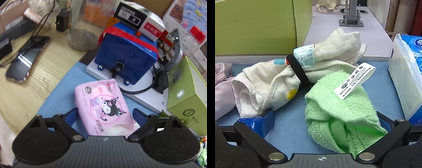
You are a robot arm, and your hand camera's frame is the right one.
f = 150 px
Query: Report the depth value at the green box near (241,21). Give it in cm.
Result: About 17.0 centimetres.
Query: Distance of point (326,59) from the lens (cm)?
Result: About 15.6 centimetres.
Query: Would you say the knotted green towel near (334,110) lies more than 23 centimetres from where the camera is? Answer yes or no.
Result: No.
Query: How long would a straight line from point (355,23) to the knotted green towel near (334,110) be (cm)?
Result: About 21.2 centimetres.
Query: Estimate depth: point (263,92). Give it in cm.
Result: About 14.2 centimetres.
